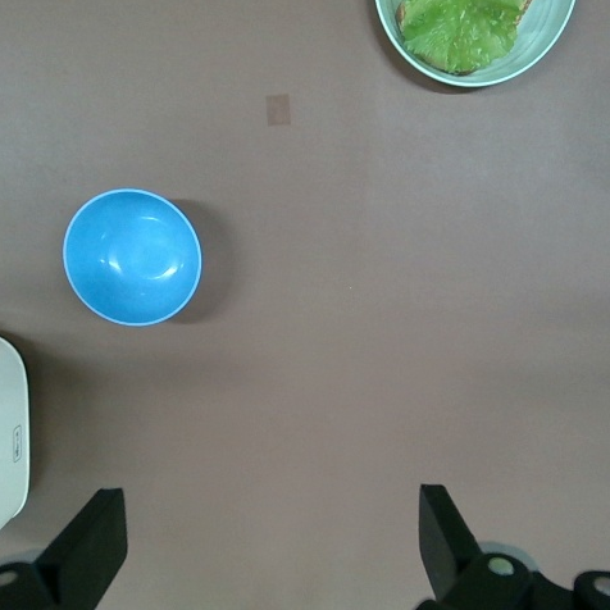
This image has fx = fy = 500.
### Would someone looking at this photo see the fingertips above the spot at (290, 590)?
Yes.

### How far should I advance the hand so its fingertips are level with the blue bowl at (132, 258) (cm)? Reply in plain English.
Only counting the approach direction, the blue bowl at (132, 258) is forward of the fingertip plane by 37.1 cm.

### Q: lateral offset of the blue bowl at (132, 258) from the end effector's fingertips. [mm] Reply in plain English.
To be in line with the blue bowl at (132, 258), the fingertips should slide 175 mm to the left.

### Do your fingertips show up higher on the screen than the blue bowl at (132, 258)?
No.

